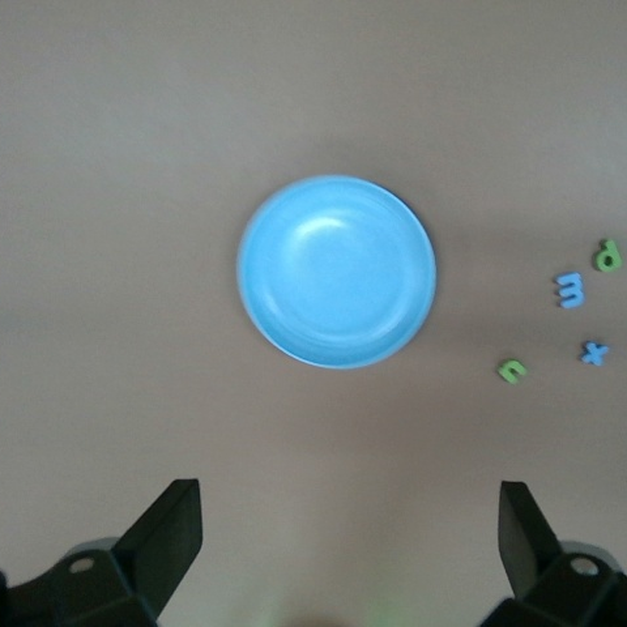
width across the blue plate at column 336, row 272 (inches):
8
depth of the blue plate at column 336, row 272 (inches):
21
